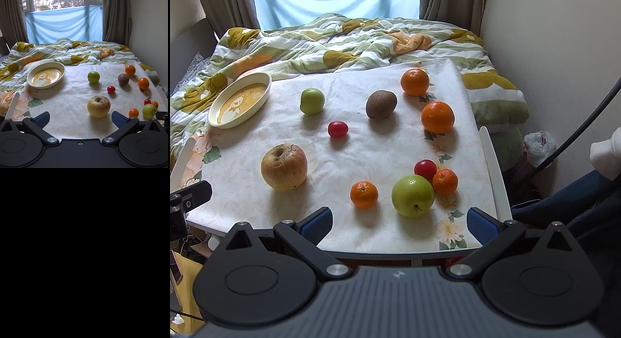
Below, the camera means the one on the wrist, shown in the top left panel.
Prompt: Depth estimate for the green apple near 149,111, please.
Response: 0.259 metres

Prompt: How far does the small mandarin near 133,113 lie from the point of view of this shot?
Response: 0.271 metres

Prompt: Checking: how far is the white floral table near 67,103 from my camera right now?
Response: 0.338 metres

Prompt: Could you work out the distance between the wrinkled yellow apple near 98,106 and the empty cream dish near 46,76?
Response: 0.307 metres

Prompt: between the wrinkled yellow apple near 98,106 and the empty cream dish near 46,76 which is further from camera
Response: the empty cream dish

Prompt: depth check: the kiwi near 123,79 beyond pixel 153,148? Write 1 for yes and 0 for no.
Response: 1

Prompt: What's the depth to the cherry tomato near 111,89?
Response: 0.363 metres

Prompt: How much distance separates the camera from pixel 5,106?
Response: 0.546 metres

